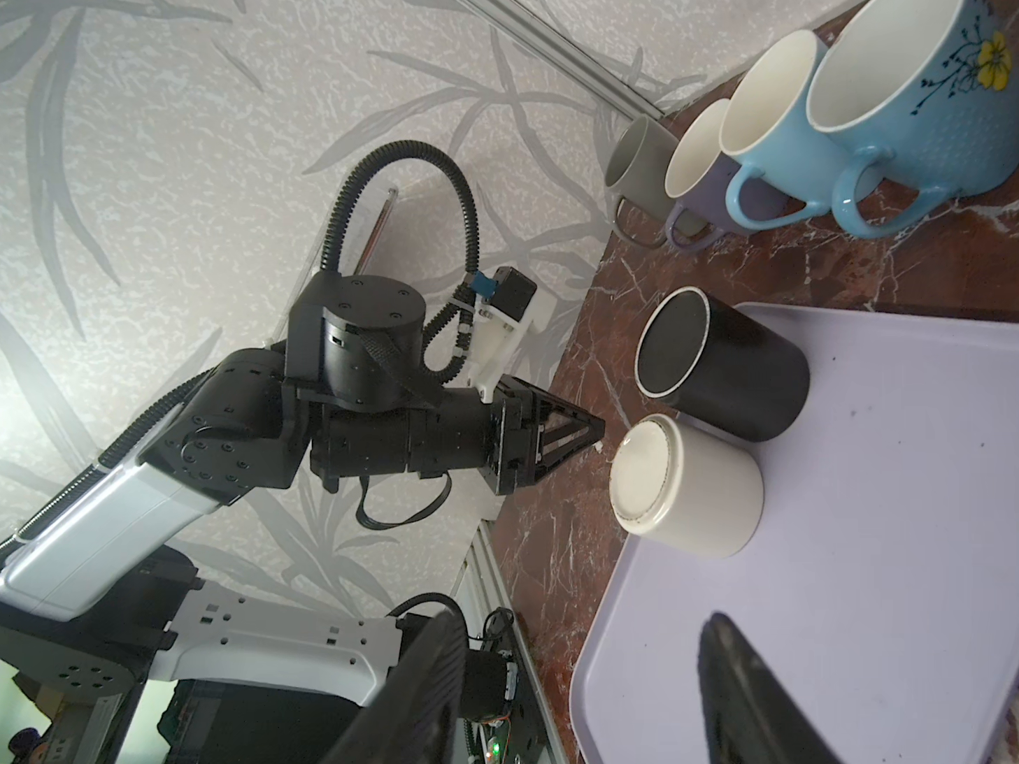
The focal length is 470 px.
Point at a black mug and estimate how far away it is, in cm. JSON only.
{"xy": [714, 363], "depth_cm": 30.5}
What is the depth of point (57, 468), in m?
0.631
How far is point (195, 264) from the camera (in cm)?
64.9
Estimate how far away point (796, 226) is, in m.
0.408
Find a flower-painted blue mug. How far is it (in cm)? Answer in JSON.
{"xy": [920, 89], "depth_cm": 22.5}
